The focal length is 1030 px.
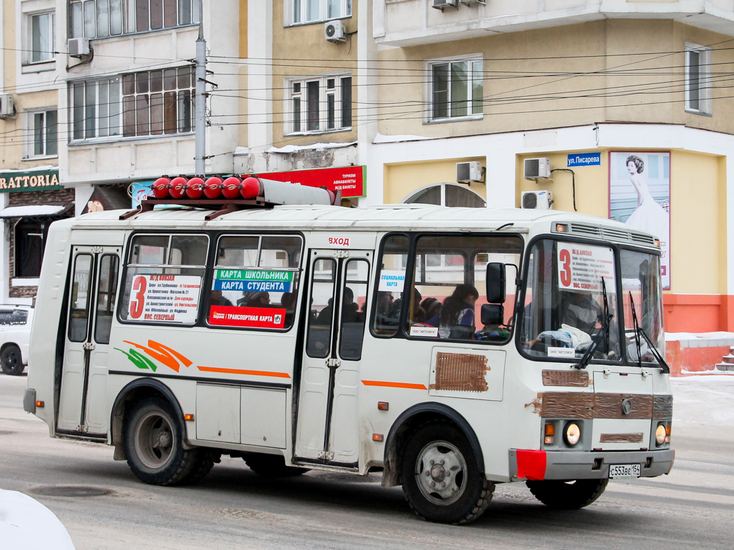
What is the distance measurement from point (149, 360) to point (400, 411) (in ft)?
9.43

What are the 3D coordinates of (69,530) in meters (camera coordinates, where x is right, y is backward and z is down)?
(-2.23, -7.74, 1.92)

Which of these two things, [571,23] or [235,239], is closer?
[235,239]

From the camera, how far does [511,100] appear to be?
24431 millimetres

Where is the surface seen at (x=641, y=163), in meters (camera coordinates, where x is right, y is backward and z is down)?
(6.25, -23.38, -2.53)

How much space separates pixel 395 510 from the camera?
29.0 ft

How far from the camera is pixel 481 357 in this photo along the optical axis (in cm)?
795

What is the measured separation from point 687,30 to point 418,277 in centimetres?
1775

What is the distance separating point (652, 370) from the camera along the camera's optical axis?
27.8ft

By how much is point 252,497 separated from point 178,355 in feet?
4.91

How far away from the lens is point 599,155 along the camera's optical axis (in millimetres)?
23419

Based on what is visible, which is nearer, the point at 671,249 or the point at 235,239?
the point at 235,239

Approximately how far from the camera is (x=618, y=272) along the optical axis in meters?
8.46

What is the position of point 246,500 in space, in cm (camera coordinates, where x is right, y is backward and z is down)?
(-109, -930, 204)

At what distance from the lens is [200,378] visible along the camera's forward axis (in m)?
9.56

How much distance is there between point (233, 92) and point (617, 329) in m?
22.1

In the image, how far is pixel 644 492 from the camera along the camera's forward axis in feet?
32.7

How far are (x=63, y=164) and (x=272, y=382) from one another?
2497cm

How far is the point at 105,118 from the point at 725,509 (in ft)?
83.7

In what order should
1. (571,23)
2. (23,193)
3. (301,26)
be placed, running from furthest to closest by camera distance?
(23,193) → (301,26) → (571,23)

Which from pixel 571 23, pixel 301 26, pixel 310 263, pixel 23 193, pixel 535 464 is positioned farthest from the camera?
pixel 23 193

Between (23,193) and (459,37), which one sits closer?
(459,37)

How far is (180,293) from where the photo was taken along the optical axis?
32.5 feet
